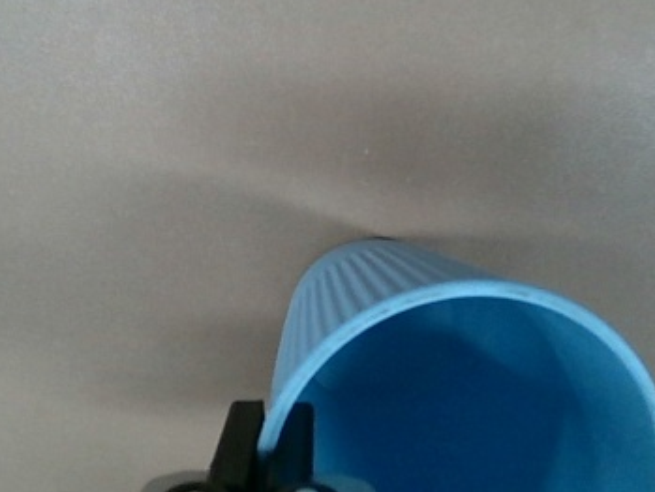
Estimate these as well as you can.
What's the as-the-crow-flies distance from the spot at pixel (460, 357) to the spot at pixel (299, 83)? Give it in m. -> 0.100
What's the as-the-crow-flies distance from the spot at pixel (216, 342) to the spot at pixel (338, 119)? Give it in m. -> 0.083
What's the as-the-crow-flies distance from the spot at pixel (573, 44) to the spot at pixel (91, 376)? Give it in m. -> 0.189
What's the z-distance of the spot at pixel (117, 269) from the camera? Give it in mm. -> 234
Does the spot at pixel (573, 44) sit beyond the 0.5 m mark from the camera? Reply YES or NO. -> NO
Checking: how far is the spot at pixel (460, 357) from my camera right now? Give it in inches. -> 9.2
